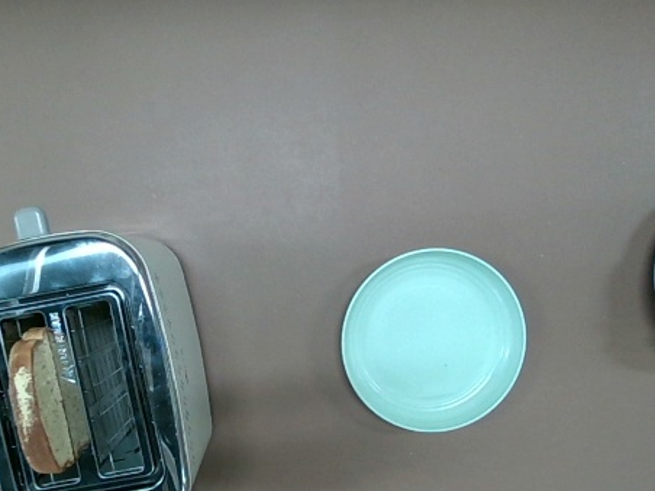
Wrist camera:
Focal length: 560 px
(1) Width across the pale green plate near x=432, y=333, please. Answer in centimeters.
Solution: roughly 20 cm
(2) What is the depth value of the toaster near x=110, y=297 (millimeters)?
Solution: Looks like 430 mm.
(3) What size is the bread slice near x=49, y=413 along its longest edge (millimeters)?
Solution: It's 106 mm long.
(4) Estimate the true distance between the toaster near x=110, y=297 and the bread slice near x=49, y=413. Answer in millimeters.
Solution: Approximately 95 mm.
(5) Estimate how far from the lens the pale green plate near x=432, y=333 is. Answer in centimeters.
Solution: About 61 cm from the camera.
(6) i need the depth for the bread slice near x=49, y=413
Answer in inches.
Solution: Roughly 16 in.
